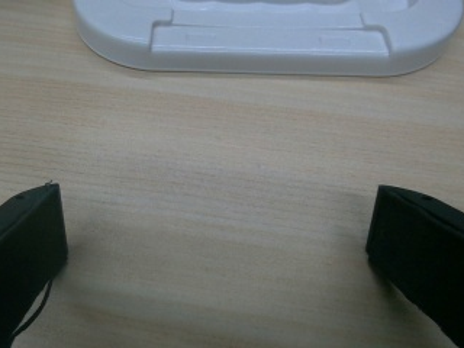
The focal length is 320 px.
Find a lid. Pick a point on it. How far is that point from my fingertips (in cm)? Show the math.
Where the fingertips would meet: pixel (211, 192), depth ≈ 11.2 cm
Lid: pixel (271, 32), depth ≈ 12.8 cm
Ahead = object depth - fingertip depth = 12.8 - 11.2 = 1.6 cm
Right of the fingertips ≈ 2.6 cm
Down from the fingertips ≈ -6.4 cm
Distance = √(ahead² + right² + down²) = √(1.6² + 2.6² + (-6.4)²) = 7.1 cm
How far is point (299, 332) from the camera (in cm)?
8.7
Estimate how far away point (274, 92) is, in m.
0.13
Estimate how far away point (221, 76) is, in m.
0.13
